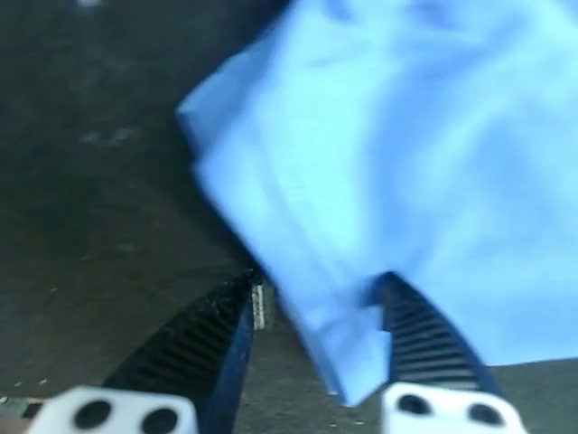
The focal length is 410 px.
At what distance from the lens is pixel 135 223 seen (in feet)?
0.377

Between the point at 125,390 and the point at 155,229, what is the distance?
0.047 metres

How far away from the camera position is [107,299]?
0.135 meters

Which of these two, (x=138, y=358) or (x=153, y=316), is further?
(x=153, y=316)

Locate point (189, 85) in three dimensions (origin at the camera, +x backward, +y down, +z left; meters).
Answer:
(-0.092, -0.030, 0.025)

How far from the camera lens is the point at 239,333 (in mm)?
102

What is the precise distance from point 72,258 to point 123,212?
0.028 metres

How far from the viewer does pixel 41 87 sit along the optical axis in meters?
0.095

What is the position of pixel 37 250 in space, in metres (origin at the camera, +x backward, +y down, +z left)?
(-0.125, 0.010, 0.080)

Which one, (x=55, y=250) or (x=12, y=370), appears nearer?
(x=55, y=250)

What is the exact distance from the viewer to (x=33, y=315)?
143mm

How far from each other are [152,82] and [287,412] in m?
0.137

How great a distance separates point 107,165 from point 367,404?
5.03 inches

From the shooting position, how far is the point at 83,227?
4.64 inches

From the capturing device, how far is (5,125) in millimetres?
101

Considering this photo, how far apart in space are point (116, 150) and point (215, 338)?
5.3 centimetres

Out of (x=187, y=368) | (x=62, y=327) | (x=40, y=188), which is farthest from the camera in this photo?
(x=62, y=327)

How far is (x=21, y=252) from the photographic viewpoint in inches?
4.96

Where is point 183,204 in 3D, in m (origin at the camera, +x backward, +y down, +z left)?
(-0.111, -0.003, 0.032)

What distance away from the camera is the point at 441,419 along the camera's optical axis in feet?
0.238

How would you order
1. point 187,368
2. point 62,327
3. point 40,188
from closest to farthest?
1. point 187,368
2. point 40,188
3. point 62,327

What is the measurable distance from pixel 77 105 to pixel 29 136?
0.056 ft
